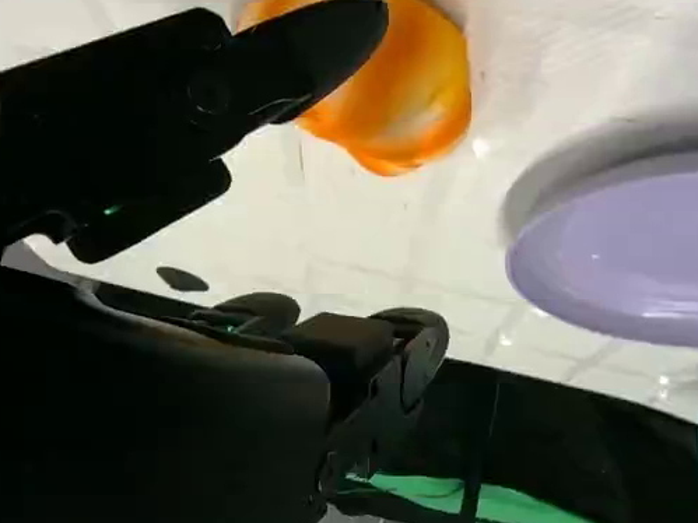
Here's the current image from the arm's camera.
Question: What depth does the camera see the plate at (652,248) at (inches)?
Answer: 12.5

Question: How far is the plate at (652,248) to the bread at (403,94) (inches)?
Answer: 7.7

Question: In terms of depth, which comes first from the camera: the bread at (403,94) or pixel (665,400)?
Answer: bread at (403,94)

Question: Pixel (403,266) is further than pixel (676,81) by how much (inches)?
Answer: 8.2

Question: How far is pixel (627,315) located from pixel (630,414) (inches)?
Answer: 23.4

